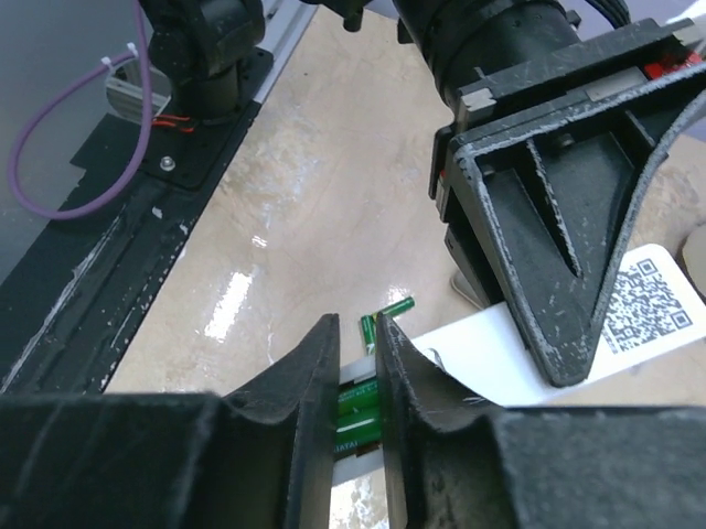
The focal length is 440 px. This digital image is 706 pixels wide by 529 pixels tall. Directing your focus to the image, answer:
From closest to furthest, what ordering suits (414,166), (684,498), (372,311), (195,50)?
(684,498) < (195,50) < (372,311) < (414,166)

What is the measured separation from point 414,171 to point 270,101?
0.175m

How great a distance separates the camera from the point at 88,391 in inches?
13.09

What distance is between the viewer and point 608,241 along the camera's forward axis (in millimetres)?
143

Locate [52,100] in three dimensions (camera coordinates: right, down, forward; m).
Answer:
(-0.299, -0.165, 0.415)

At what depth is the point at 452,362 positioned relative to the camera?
14.4 cm

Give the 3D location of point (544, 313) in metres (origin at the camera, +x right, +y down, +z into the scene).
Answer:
(0.059, 0.014, 0.139)

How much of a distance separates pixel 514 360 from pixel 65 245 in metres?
0.381

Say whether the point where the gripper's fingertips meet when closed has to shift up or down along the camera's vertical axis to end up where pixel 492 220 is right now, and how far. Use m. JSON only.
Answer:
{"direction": "up", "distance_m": 0.034}

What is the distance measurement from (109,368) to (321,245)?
20.7cm

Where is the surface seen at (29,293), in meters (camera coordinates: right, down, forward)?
(-0.269, 0.018, 0.347)

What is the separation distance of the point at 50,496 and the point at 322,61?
550mm

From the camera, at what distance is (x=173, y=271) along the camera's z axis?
0.383m

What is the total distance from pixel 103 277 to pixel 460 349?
337 mm

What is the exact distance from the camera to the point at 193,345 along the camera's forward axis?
36.3 centimetres

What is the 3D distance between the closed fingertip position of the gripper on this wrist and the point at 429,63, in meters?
0.128

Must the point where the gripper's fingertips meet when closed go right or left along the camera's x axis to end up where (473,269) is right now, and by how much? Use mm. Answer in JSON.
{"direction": "right", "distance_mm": 47}

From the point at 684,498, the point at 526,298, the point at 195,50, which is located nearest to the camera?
the point at 684,498

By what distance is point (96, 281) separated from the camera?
14.32 inches

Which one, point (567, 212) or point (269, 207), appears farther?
point (269, 207)

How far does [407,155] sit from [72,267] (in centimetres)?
34.2

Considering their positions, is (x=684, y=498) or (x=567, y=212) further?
(x=567, y=212)

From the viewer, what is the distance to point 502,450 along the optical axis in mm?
31

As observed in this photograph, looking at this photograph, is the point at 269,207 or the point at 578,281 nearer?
the point at 578,281

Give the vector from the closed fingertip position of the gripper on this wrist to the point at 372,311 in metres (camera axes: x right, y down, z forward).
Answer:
(0.011, 0.019, 0.255)

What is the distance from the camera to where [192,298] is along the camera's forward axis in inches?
14.88

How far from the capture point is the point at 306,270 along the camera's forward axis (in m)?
0.407
